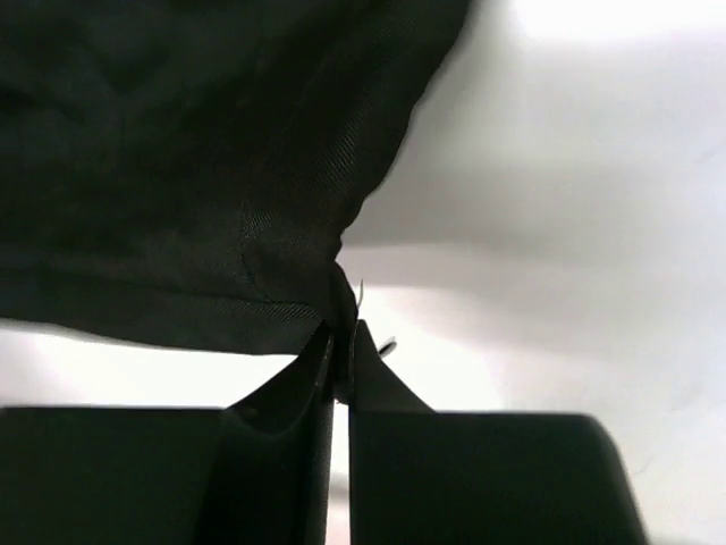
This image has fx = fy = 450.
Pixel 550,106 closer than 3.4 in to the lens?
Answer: no
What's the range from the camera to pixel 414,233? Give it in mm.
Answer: 244 mm
